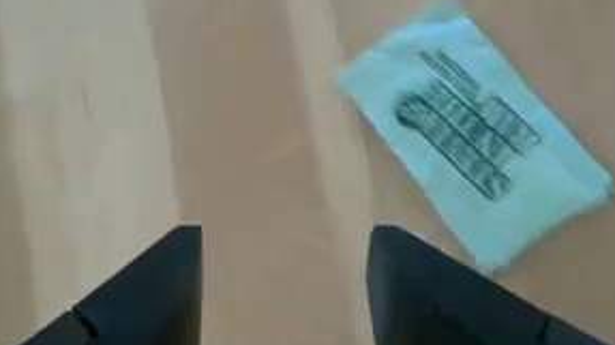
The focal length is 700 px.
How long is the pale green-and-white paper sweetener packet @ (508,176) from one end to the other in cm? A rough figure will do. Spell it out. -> six centimetres
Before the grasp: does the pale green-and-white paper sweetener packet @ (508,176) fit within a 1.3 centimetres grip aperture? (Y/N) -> N
